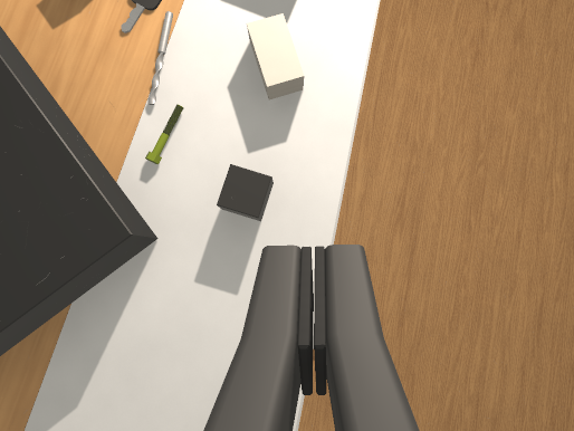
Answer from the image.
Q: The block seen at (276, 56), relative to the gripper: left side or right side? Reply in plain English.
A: Left, no doubt.
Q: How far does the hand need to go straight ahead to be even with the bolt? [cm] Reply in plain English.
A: 21.4 cm or so.
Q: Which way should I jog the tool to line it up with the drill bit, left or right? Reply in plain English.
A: That's left.
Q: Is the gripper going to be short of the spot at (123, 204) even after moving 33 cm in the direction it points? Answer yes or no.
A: no
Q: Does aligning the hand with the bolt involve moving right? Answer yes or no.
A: no
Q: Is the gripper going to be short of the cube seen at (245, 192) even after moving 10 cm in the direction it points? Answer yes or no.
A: yes
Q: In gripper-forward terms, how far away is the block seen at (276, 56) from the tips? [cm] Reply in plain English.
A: Something like 24.3 cm.
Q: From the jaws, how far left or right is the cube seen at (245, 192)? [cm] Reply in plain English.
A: About 4.7 cm left, I think.
